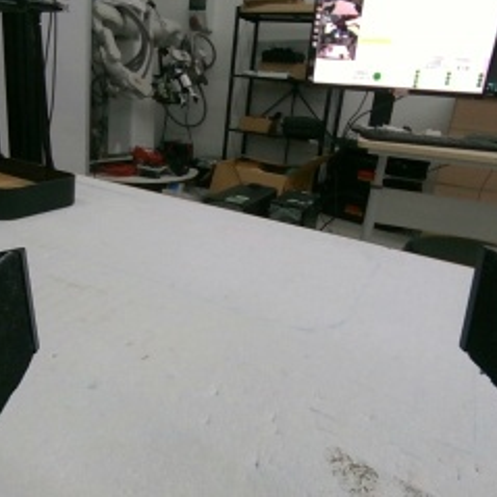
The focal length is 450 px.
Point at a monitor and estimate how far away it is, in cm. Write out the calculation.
Location: (391, 44)
Edges: (312, 46), (493, 46)
Size in the image = 493 - 312 = 181 px
Real size: about 58.2 cm
Depth = focal length * real size / size in the image = 450 * 58.2 / 181 = 144.7 cm
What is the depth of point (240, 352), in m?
0.24
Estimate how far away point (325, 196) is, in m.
2.83
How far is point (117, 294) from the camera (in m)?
0.29
